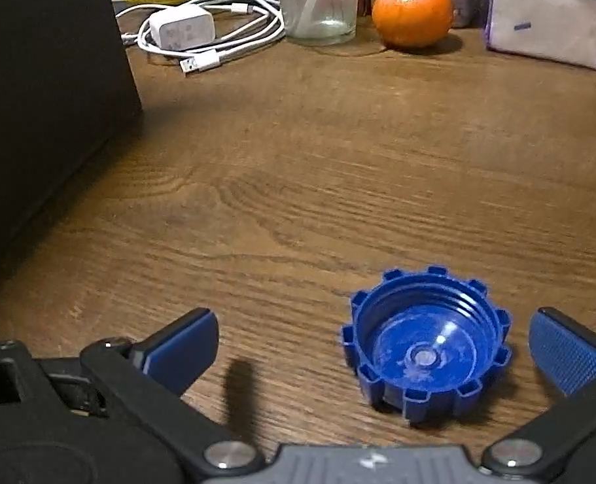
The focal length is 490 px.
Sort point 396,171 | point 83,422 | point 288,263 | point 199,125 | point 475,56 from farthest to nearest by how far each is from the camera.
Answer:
1. point 475,56
2. point 199,125
3. point 396,171
4. point 288,263
5. point 83,422

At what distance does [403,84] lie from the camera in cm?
31.8

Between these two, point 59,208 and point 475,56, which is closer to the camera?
point 59,208

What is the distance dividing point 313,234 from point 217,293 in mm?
51

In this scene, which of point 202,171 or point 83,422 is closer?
point 83,422

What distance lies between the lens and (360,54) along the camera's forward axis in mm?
362

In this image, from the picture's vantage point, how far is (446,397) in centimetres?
13.6

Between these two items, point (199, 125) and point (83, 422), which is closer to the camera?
point (83, 422)

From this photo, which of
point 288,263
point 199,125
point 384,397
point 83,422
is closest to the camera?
point 83,422

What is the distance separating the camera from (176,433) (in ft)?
0.232

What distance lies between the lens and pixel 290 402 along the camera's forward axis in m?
0.161

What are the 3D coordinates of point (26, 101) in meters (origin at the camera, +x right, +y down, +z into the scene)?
(-0.154, -0.072, 0.235)

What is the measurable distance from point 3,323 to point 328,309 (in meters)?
0.153

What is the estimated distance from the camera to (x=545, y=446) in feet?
0.198

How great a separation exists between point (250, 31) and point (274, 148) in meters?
0.211

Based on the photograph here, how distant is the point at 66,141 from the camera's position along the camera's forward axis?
26.9 centimetres

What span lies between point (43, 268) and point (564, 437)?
9.17 inches

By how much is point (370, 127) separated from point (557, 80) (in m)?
0.156

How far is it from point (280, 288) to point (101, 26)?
20.7cm

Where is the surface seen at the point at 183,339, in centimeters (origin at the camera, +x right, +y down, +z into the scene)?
(-3.0, 2.5, 12.4)

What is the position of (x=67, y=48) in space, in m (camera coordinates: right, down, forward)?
(-0.141, -0.109, 0.253)

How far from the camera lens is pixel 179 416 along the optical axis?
0.075m

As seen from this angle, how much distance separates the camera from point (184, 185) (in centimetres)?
25.9
